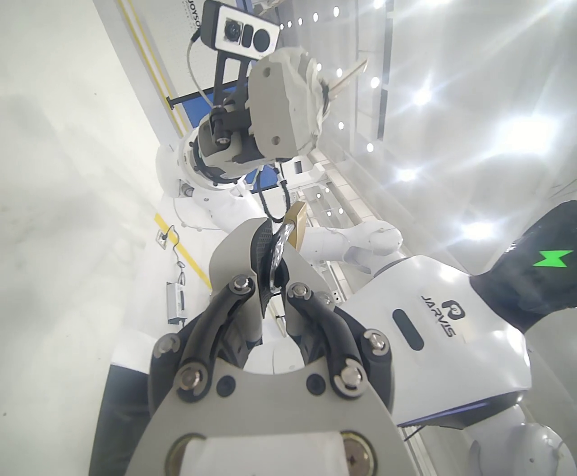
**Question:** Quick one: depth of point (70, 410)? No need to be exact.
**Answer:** 19 cm

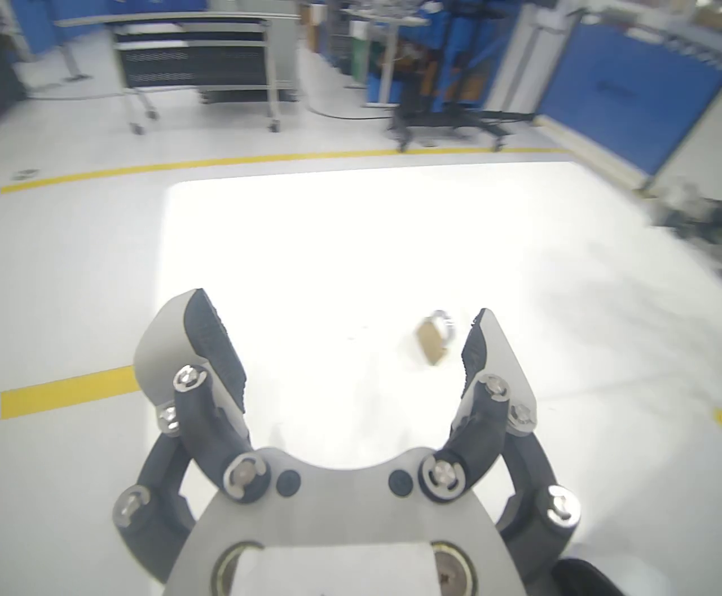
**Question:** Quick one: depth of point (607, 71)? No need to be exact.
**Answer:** 221 cm

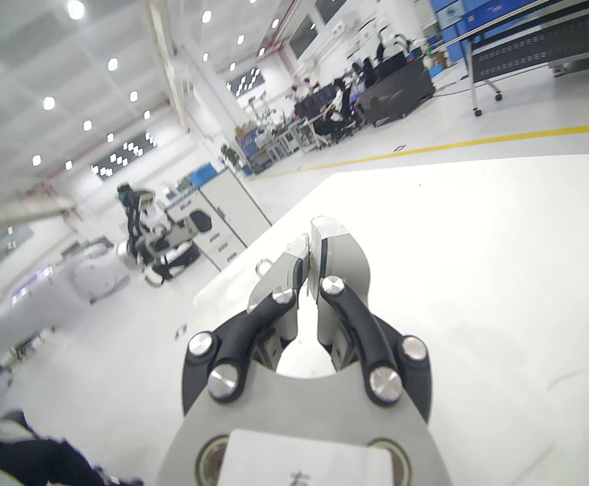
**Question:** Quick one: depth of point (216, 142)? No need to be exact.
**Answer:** 637 cm

